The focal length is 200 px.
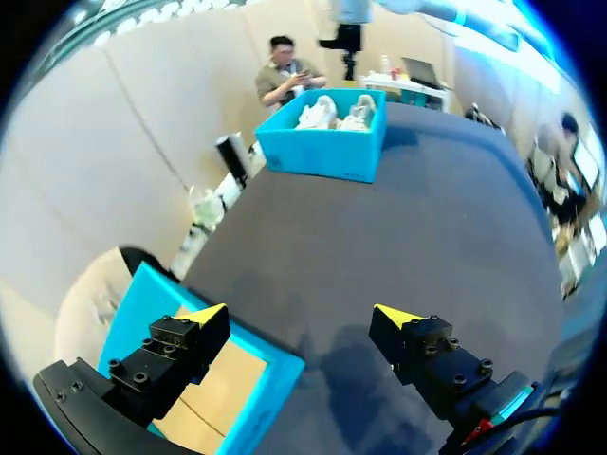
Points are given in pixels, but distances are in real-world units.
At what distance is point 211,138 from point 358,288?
181.8cm

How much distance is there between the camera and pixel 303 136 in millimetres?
424

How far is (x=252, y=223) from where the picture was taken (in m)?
0.47

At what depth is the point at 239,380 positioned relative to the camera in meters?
0.26

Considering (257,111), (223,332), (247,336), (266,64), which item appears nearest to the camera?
(223,332)

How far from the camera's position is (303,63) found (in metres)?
1.30

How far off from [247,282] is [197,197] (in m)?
1.28

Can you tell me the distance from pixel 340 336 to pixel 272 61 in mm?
1909

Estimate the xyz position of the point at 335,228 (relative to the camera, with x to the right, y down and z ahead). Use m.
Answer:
(0.069, -0.007, 0.409)

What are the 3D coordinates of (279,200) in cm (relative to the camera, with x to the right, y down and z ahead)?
(-5.5, -8.0, 49.3)

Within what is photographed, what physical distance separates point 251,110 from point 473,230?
7.810 feet

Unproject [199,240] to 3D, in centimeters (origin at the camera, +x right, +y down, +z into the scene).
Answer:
(-87.9, 6.7, 157.7)

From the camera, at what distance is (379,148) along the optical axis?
1.609ft

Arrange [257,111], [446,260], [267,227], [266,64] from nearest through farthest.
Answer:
[446,260], [267,227], [266,64], [257,111]

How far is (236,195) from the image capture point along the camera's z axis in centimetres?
179.4

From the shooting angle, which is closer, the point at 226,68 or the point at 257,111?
the point at 226,68

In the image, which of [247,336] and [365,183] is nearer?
[247,336]

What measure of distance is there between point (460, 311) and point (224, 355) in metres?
0.43

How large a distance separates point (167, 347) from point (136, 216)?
1.47 meters

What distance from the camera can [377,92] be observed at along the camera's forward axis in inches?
20.84

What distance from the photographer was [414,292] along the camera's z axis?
0.967 ft

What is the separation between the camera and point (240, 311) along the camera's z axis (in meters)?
0.34

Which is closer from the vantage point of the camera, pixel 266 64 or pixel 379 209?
pixel 379 209
